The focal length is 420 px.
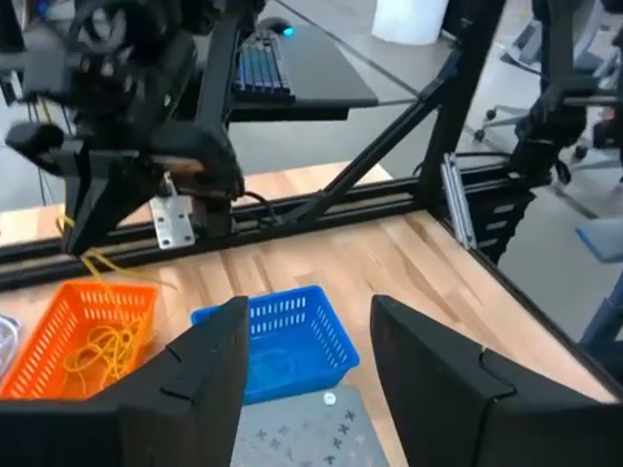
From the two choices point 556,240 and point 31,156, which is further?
point 556,240

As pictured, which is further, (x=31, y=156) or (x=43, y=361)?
(x=43, y=361)

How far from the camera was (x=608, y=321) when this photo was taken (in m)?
0.94

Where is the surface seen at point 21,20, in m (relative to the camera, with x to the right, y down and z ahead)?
(-0.567, -0.419, 0.771)

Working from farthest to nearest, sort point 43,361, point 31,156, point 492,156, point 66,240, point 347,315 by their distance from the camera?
point 492,156 > point 347,315 > point 43,361 > point 31,156 > point 66,240

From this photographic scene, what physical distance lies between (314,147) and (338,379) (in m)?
2.28

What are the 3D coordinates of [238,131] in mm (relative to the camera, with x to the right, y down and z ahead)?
(-477, -657, 2690)

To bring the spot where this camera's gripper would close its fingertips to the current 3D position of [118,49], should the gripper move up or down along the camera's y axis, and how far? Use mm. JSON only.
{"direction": "up", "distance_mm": 145}

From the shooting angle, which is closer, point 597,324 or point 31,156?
point 31,156

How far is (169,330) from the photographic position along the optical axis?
0.49 metres

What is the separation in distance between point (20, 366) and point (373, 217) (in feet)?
1.69

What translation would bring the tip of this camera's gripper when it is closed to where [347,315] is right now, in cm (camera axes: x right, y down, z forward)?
(4.4, 8.4, 42.7)

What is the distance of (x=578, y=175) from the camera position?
2618 millimetres

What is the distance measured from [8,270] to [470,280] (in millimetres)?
629

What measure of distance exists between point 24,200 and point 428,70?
3.38m

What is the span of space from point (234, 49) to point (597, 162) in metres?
2.96

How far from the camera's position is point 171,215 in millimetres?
618

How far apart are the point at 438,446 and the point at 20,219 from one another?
71.8 centimetres

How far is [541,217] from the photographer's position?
226.4 centimetres

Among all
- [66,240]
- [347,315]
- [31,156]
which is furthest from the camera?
[347,315]

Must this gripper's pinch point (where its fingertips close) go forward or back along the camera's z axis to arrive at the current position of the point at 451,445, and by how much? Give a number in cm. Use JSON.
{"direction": "back", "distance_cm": 3.9}

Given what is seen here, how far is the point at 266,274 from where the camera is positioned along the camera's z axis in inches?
22.81

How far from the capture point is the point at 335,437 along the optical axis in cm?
28.1

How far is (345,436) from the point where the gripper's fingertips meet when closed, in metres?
0.21

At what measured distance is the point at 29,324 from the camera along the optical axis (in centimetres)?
47.5

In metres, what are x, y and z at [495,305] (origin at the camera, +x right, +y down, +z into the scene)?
(0.242, 0.096, 0.577)

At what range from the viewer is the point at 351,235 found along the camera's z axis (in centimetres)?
66.2
